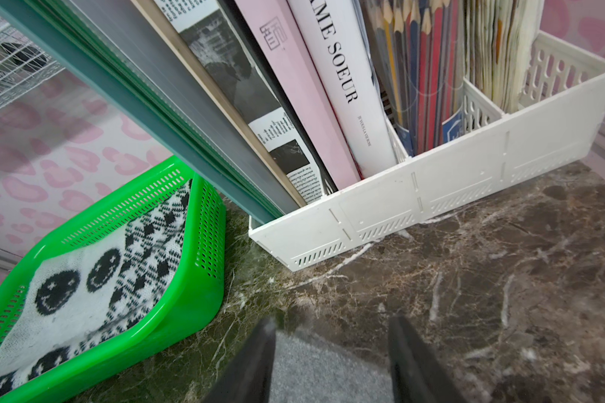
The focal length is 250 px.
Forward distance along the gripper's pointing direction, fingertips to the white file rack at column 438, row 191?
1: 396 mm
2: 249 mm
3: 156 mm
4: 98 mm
3
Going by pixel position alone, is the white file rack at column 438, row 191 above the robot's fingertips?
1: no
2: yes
2
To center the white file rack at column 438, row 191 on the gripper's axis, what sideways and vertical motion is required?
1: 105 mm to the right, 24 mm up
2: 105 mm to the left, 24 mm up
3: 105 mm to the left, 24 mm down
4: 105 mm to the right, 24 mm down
4
